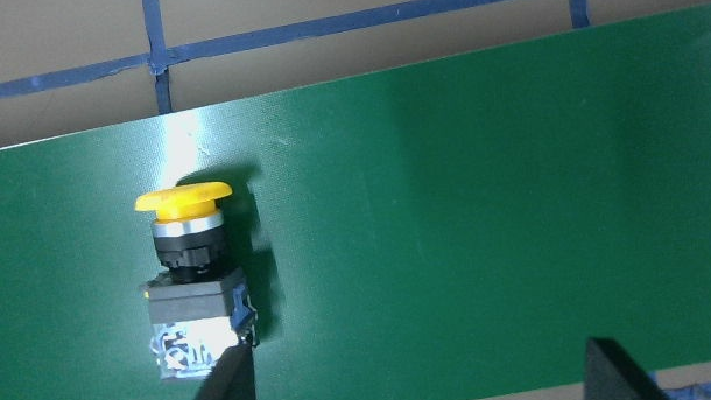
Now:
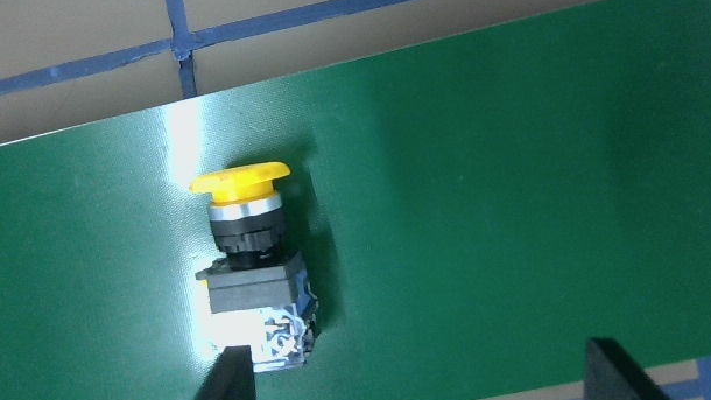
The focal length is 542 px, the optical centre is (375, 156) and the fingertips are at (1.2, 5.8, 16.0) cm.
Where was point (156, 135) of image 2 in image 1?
[115, 152]
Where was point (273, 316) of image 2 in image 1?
[208, 328]
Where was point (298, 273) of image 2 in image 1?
[236, 288]
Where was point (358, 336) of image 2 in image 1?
[294, 347]
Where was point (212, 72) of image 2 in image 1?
[186, 88]
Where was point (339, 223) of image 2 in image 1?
[280, 241]
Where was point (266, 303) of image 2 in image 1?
[202, 315]
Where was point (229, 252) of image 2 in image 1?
[170, 267]
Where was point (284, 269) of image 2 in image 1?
[220, 285]
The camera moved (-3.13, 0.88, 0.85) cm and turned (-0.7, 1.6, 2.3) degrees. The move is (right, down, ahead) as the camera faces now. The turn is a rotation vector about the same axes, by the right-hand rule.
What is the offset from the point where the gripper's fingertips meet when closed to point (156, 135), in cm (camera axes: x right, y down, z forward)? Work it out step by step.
In image 1: (115, 152)
Lens distortion: small
With the camera's turn undone = (115, 152) rotated by (0.7, -1.6, -2.3) degrees = (96, 156)
Parallax in x = 96 − 156 = -60 px
Pixels from centre = 96 − 375 = -279 px
Depth = (focal length × move right − pixels from centre × move ahead) / parallax = (542 × (-3.13) − (-279) × 0.85) / (-60) = (-1696.46 − (-237.15)) / (-60) = -1459.31 / (-60) = 24.3 cm
Right of the camera = (x − centre x) × depth / focal length = (156 − 375) × 24.3 / 542 = -9.8 cm
Down from the camera = (y − centre y) × depth / focal length = (135 − 156) × 24.3 / 542 = -0.9 cm
Offset = (right, down, depth) − fingertips = (-9.8, -0.9, 24.3) − (1.2, 5.8, 16.0) = (-11.0, -6.7, 8.3) cm
Between the fingers? no
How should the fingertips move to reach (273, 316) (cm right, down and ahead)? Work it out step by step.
In image 1: (208, 328)
Lens distortion: small
With the camera's turn undone = (208, 328) rotated by (0.7, -1.6, -2.3) degrees = (199, 329)
Parallax in x = 199 − 273 = -74 px
Pixels from centre = 199 − 375 = -176 px
Depth = (focal length × move right − pixels from centre × move ahead) / parallax = (542 × (-3.13) − (-176) × 0.85) / (-74) = (-1696.46 − (-149.6)) / (-74) = -1546.86 / (-74) = 20.9 cm
Right of the camera = (x − centre x) × depth / focal length = (273 − 375) × 20.9 / 542 = -3.9 cm
Down from the camera = (y − centre y) × depth / focal length = (316 − 156) × 20.9 / 542 = 6.2 cm
Offset = (right, down, depth) − fingertips = (-3.9, 6.2, 20.9) − (1.2, 5.8, 16.0) = (-5.1, 0.4, 4.9) cm
Between the fingers? no
